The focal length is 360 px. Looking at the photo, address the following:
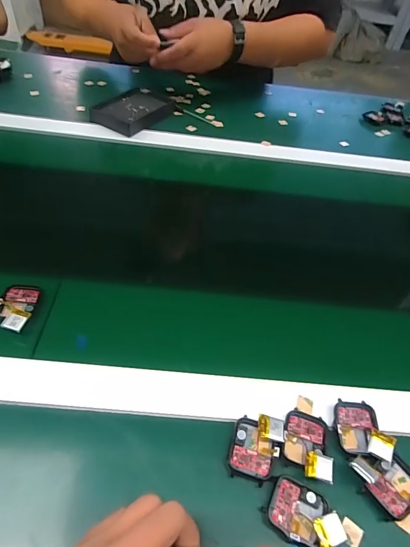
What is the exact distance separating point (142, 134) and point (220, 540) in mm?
574

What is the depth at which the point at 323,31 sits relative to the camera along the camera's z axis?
2.374ft

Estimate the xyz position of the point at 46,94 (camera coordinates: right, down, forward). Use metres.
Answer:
(-0.312, -0.353, 0.701)

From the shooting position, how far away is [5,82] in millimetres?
683

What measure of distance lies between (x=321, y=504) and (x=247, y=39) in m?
0.748

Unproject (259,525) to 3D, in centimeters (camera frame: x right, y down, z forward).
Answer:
(4.0, 18.7, 26.4)

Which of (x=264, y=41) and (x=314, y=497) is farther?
(x=264, y=41)

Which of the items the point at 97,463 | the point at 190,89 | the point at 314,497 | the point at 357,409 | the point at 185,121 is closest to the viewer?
the point at 314,497

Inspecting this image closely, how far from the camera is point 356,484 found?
291 millimetres

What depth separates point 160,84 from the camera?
769mm

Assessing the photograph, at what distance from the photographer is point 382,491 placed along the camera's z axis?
281 millimetres

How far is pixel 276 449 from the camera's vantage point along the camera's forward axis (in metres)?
0.289

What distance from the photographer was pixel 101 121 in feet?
2.046

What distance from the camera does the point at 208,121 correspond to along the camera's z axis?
673mm

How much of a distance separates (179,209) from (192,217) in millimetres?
47

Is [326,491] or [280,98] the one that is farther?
[280,98]

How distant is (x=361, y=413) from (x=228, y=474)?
13.1 cm

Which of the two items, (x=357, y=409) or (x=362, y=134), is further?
(x=362, y=134)

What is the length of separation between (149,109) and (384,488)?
0.645 meters

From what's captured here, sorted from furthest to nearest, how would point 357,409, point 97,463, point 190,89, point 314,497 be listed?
1. point 190,89
2. point 97,463
3. point 357,409
4. point 314,497

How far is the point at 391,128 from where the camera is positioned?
2.419 feet

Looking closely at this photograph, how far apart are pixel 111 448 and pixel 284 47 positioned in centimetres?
81.5

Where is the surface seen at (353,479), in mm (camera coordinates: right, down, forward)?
(122, 170, 293)
